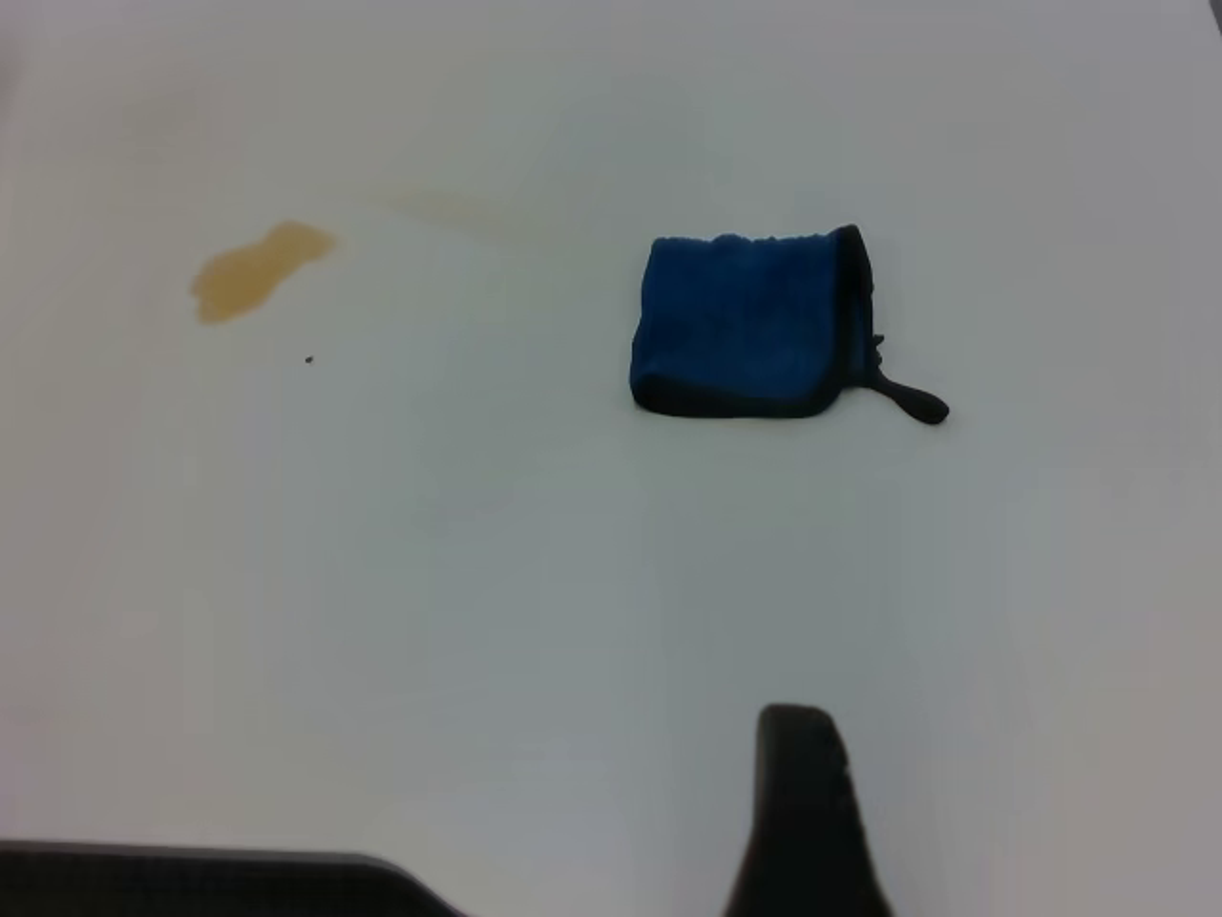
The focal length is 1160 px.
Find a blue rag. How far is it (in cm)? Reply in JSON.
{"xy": [757, 325], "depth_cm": 58.4}
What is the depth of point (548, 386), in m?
0.58
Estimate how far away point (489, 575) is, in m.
0.53
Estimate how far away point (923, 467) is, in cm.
54.9
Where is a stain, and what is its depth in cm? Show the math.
Location: (239, 277)
Opposite edges: (198, 301), (330, 235)
Apparent size = √((330 - 198)² + (301 - 235)²) = 148 px
True size ≈ 7.8 cm
Distance from the camera = focal length × true size / apparent size = 1160 × 7.8 / 148 = 61.1 cm
